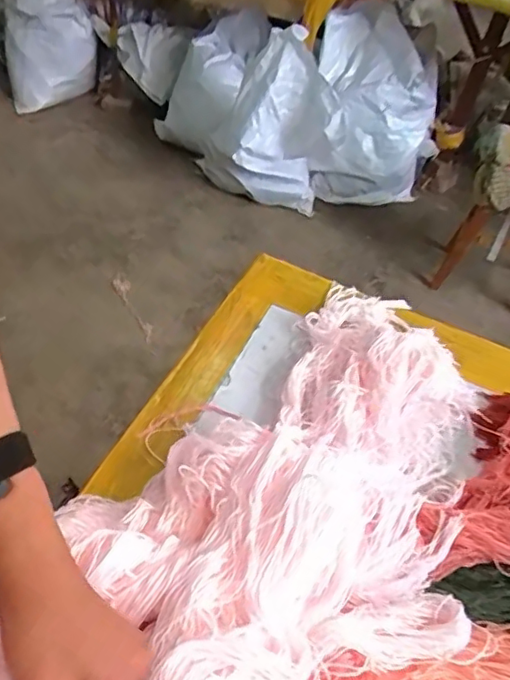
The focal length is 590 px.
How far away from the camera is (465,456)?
1.806ft

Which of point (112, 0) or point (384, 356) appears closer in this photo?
point (384, 356)

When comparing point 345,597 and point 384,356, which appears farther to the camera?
point 384,356

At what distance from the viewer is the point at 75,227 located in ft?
6.507

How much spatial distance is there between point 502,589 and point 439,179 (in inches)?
75.43

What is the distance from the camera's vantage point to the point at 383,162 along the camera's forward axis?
80.89 inches

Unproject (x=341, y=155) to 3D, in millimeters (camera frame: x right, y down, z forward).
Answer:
(279, -598, 1972)

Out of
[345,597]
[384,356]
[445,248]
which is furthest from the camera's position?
[445,248]

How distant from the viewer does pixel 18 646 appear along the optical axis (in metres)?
0.290

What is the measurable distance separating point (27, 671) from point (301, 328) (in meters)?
0.428

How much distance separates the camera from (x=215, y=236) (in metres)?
1.877

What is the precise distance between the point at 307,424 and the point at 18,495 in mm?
285

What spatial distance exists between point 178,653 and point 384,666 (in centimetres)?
14.3

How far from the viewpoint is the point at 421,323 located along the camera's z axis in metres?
0.672

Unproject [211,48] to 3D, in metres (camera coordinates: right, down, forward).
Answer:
(-0.154, -1.005, 2.088)

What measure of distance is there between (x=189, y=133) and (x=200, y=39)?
1.050 feet

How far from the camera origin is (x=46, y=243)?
6.118ft

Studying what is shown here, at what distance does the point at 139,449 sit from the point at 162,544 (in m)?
0.119

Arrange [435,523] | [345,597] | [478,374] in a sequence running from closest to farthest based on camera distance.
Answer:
[345,597] < [435,523] < [478,374]

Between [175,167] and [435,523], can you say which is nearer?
[435,523]

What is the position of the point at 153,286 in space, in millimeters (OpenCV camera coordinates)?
(-287, -149, 1652)

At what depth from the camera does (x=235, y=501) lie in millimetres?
412

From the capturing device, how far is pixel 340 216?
202.4 centimetres
